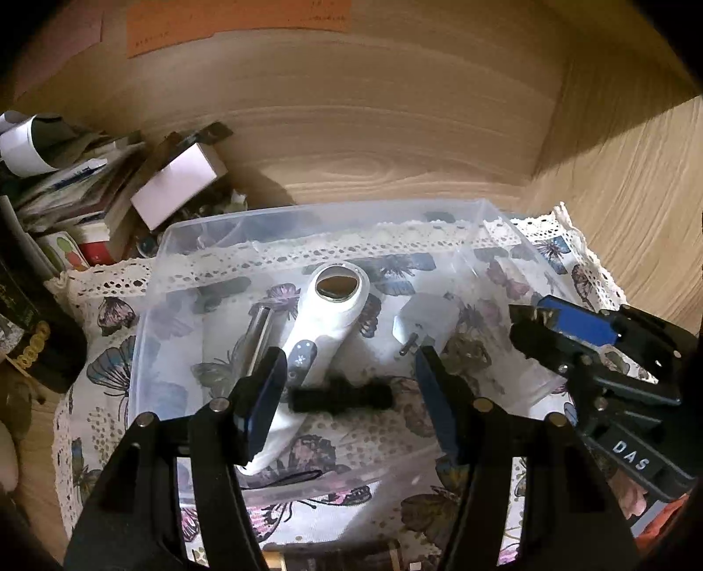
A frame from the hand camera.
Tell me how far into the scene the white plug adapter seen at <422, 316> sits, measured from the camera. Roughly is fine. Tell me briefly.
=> 17 centimetres, roughly.
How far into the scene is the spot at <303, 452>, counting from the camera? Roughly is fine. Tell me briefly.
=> Looks like 13 centimetres.
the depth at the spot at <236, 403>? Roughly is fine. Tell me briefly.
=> It's 7 centimetres away.
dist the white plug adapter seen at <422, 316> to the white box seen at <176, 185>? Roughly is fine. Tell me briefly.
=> My estimate is 20 centimetres.
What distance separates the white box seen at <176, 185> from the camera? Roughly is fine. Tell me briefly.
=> Somewhere near 16 centimetres.
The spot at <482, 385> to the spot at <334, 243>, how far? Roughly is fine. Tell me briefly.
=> Looks like 17 centimetres.
